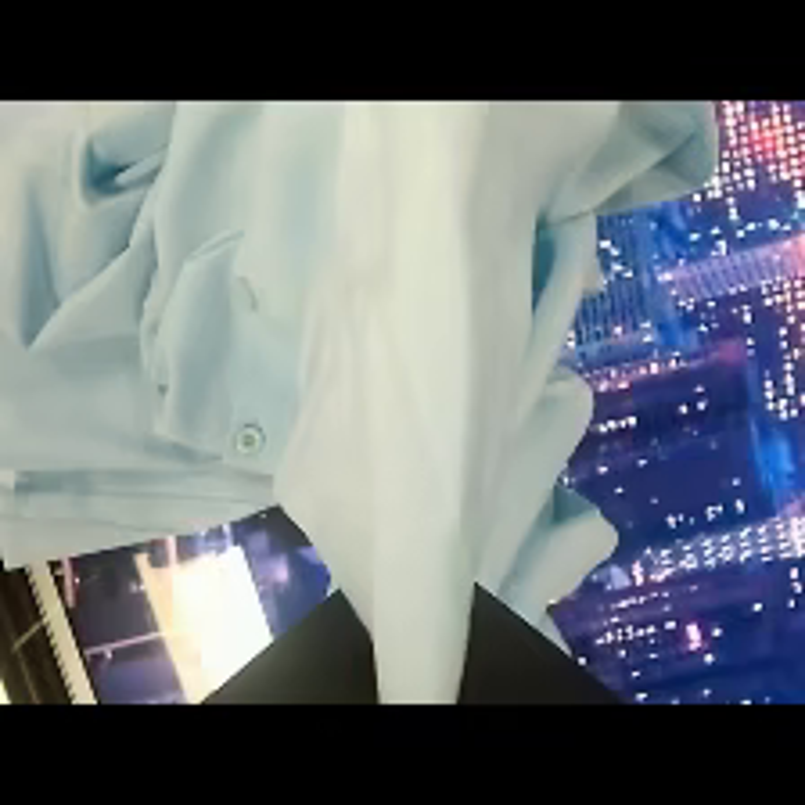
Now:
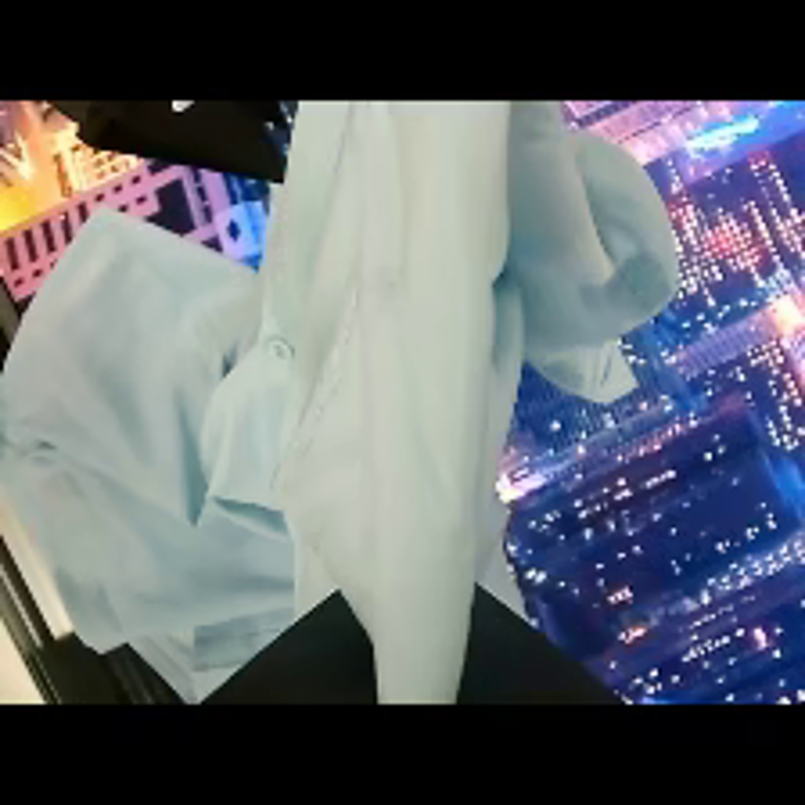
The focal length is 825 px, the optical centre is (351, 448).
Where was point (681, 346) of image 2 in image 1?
[681, 263]
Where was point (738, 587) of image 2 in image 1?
[681, 572]
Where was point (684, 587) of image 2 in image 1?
[618, 559]
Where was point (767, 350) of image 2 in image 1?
[788, 290]
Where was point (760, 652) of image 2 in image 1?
[689, 652]
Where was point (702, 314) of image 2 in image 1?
[718, 228]
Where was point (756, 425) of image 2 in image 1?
[751, 382]
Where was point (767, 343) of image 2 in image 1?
[790, 281]
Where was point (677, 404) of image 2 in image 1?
[660, 336]
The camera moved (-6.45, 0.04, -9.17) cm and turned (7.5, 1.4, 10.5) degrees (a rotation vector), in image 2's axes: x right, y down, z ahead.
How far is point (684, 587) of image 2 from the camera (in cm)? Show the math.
Match in image 1: (618, 559)
Lens distortion: small
With the camera's turn undone = (618, 559) rotated by (-7.5, -1.4, -10.5) degrees = (628, 619)
Parallax in x = 628 - 684 = -56 px
Pixels from centre = 628 - 351 = 277 px
Depth = (focal length * move right - pixels from centre * move ahead) / parallax = (825 * (-6.45) - 277 * (-9.17)) / (-56) = (-5321.25 - (-2540.09)) / (-56) = -2781.16 / (-56) = 49.7 cm
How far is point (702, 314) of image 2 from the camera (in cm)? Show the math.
Match in image 1: (718, 228)
Lens distortion: small
With the camera's turn undone = (718, 228) rotated by (-7.5, -1.4, -10.5) degrees = (649, 283)
Parallax in x = 649 - 702 = -53 px
Pixels from centre = 649 - 351 = 298 px
Depth = (focal length * move right - pixels from centre * move ahead) / parallax = (825 * (-6.45) - 298 * (-9.17)) / (-53) = (-5321.25 - (-2732.66)) / (-53) = -2588.59 / (-53) = 48.8 cm
